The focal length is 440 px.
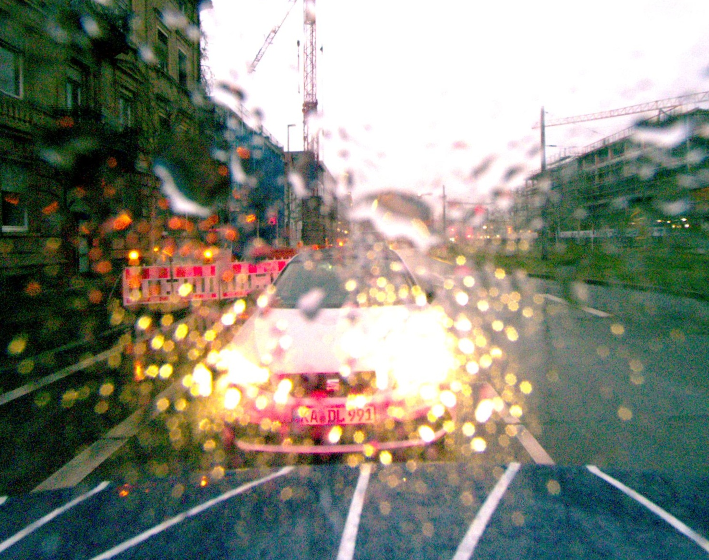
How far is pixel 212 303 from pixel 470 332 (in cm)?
666

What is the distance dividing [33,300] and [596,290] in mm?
14977

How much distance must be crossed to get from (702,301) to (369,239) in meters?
12.5

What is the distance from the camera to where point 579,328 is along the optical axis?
7503mm

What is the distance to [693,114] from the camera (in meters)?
60.0

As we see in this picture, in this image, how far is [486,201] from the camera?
1639 inches

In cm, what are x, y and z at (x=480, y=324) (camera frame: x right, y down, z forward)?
(238, 79, 817)

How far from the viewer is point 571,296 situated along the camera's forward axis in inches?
434

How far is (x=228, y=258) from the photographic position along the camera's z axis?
73.1ft

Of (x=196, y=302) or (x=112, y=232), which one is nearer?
(x=196, y=302)

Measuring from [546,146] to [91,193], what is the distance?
24.5 meters

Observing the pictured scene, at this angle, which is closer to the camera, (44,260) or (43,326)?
(43,326)

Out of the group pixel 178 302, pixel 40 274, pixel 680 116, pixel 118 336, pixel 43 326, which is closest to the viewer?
pixel 43 326

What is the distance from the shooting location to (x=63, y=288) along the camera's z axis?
13408 mm

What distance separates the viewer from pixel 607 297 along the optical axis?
10457 mm

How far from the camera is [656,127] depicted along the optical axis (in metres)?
67.8

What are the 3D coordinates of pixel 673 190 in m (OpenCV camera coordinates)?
(47.89, -13.53, 62.58)

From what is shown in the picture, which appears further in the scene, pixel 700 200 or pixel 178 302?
pixel 700 200

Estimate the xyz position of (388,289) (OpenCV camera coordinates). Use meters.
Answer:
(0.48, 0.11, 5.85)

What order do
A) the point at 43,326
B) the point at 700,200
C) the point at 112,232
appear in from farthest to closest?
the point at 700,200
the point at 112,232
the point at 43,326

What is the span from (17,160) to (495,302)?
12.9m

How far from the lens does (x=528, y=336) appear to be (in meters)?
7.13

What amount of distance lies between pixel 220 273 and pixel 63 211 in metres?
7.43
